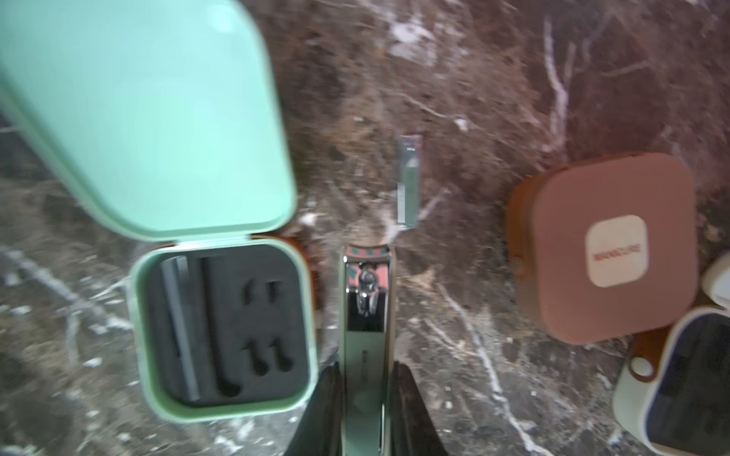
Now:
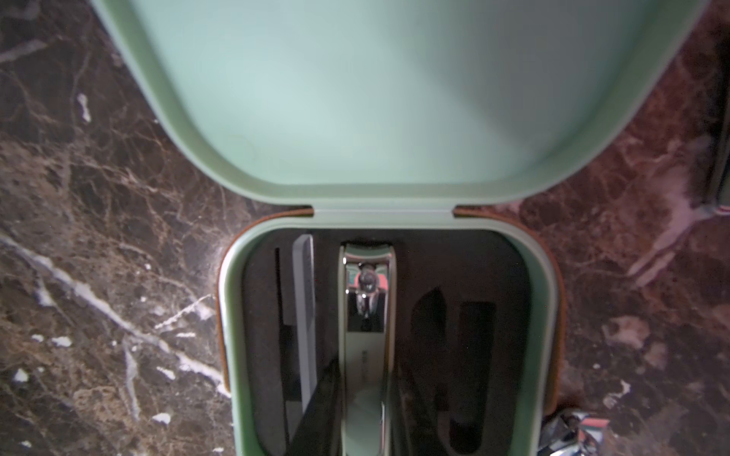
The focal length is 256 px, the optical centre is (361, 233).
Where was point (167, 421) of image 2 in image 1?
[96, 364]
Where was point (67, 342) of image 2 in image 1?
[26, 310]
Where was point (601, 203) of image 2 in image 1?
[352, 222]
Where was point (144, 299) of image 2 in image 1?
[88, 278]
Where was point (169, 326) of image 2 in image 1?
[104, 295]
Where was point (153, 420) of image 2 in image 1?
[86, 364]
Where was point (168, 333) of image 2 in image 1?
[103, 300]
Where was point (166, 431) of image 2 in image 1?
[96, 371]
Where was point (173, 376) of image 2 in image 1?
[104, 330]
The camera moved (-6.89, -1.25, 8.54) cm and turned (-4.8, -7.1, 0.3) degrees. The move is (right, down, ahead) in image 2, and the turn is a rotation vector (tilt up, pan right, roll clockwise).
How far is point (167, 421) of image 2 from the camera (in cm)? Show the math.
In image 1: (96, 364)
Lens distortion: small, but non-square pixels can throw off triangulation
Depth: about 11.9 cm
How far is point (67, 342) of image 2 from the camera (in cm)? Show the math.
In image 1: (26, 310)
Lens distortion: small, but non-square pixels can throw off triangulation
Depth: about 11.5 cm
